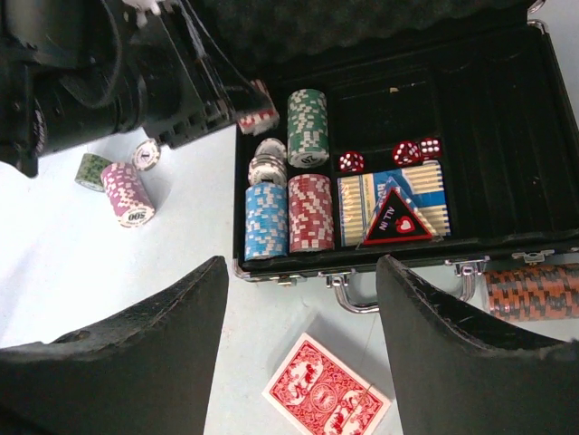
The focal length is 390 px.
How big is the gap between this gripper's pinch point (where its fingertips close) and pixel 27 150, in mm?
183

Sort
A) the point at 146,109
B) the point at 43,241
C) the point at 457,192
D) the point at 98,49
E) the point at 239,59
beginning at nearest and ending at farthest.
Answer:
the point at 98,49, the point at 146,109, the point at 457,192, the point at 239,59, the point at 43,241

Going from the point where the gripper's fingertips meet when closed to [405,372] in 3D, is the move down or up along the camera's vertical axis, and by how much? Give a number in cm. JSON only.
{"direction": "down", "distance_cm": 2.5}

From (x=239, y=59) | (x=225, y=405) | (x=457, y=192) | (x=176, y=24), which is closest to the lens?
(x=176, y=24)

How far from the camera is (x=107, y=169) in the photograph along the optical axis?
449 millimetres

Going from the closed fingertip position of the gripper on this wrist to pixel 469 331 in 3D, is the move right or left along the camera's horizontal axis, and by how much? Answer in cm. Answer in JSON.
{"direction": "right", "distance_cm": 3.2}

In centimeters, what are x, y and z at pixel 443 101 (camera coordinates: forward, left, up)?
(35.9, -14.5, 10.9)

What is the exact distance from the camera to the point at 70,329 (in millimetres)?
447

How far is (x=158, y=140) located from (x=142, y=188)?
13.8cm

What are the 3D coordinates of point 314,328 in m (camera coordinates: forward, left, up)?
(0.353, -0.023, -0.101)

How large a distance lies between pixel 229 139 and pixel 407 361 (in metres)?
0.39

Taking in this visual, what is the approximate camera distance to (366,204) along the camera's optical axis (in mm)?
342

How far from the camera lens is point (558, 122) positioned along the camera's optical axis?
1.016 feet

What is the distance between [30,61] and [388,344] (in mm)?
217

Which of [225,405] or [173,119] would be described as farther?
[225,405]

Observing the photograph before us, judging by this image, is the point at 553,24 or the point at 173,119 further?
the point at 553,24

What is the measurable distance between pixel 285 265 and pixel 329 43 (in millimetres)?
221

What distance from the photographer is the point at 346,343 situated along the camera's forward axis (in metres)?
0.34

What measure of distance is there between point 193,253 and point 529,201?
0.32 metres

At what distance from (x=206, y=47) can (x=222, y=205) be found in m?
0.17

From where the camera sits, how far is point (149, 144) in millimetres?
488

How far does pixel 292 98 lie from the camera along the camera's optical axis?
382 millimetres

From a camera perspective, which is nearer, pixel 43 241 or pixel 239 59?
pixel 239 59

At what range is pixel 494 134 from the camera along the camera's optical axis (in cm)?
34.0

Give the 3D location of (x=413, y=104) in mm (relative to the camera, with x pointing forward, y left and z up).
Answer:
(378, -122, 111)

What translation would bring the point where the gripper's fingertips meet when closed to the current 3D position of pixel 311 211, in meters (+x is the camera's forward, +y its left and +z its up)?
(0.188, -0.015, 0.023)

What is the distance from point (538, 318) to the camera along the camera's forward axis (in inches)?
10.80
